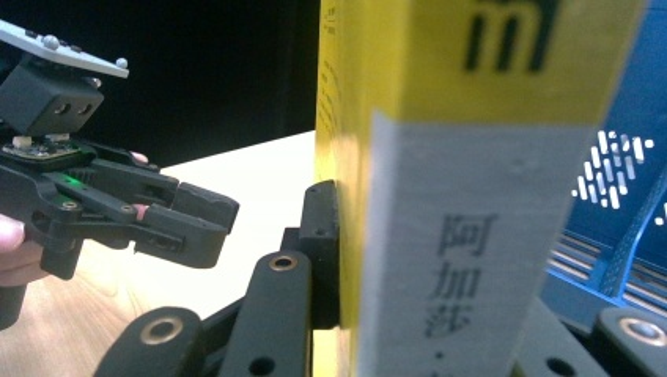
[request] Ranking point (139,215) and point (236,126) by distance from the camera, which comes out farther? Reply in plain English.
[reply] Point (236,126) is the more distant one.
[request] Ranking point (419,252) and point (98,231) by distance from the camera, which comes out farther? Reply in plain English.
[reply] Point (98,231) is the more distant one.
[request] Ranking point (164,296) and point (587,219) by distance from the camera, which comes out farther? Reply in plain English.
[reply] Point (587,219) is the more distant one.
